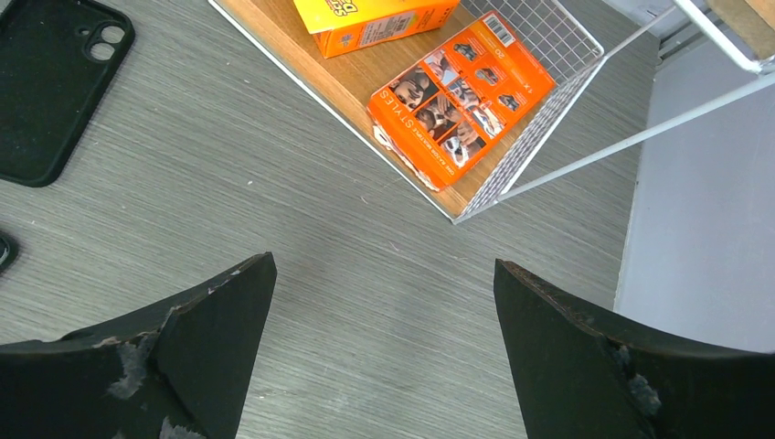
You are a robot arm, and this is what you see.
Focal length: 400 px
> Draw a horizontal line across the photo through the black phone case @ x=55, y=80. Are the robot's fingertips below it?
yes
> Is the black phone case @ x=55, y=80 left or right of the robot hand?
left
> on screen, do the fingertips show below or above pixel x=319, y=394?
above
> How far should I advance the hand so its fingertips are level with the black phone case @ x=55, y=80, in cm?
18
